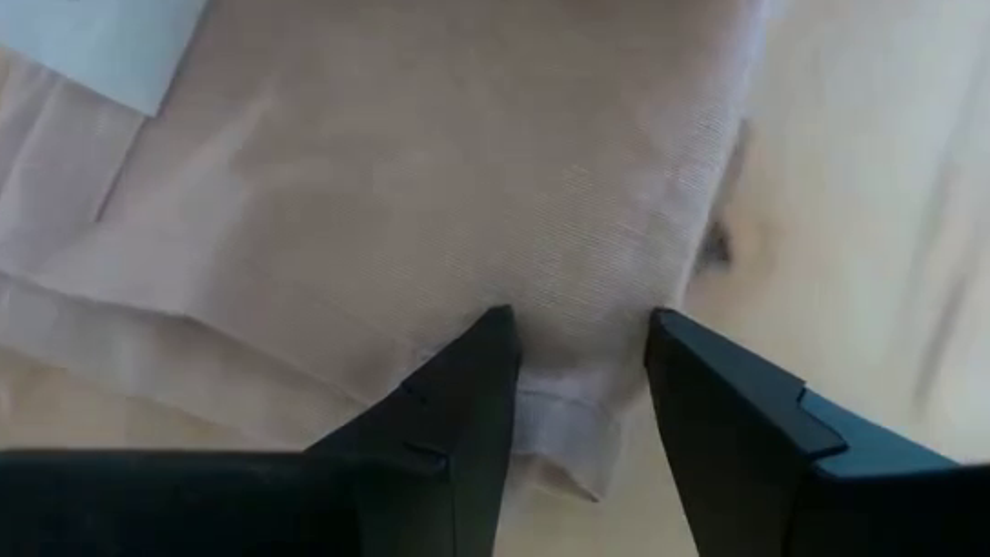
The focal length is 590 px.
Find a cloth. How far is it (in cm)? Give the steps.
Position in the image: (434, 148)
Endpoints: (11, 81), (705, 220)
Size in pixels = √((705 − 11)² + (220 − 81)²) = 708 px
Physical size ≈ 13.3 cm
Depth = focal length × physical size ÷ size in pixels = 590 × 13.3 ÷ 708 = 11.1 cm
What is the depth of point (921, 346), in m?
0.12
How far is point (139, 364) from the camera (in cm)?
10.7
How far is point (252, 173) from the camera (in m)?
0.11
